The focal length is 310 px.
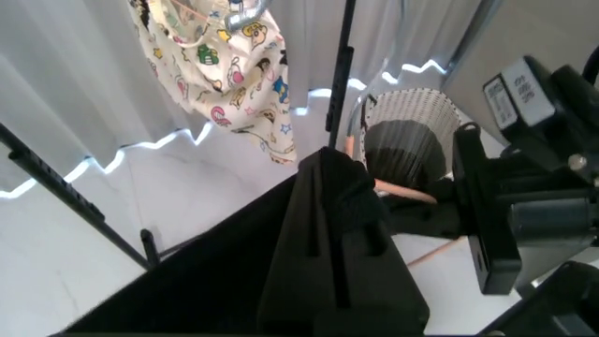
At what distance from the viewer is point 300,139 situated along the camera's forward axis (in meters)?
1.556

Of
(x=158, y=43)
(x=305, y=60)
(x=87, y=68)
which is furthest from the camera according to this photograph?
(x=305, y=60)

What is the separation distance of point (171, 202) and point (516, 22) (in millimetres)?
1793

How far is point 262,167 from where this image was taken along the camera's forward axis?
147.3cm

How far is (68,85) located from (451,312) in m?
1.697

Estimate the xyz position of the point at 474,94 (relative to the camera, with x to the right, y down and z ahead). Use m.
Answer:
(0.995, -0.437, 1.709)

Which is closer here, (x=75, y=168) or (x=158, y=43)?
(x=158, y=43)

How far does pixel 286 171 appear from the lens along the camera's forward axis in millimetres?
1432

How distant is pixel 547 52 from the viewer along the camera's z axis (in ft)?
4.421

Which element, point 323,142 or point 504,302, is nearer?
point 504,302

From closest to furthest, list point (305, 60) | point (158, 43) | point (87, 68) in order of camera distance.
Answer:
point (158, 43) → point (87, 68) → point (305, 60)

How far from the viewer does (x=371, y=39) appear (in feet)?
5.292

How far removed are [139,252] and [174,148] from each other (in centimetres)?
52.9

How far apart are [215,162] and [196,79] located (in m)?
0.931

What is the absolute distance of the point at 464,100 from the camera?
1.783 m

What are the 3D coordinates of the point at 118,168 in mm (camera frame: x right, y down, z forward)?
(-847, -16, 1425)

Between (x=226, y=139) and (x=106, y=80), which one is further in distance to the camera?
(x=226, y=139)

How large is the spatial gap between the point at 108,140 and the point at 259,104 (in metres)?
1.161

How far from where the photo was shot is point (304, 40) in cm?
136.8

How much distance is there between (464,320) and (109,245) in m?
1.400

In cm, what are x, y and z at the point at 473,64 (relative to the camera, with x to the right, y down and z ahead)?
(96.0, -59.1, 166.4)

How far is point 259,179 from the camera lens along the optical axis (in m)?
1.435

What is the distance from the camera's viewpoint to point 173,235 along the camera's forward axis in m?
1.257
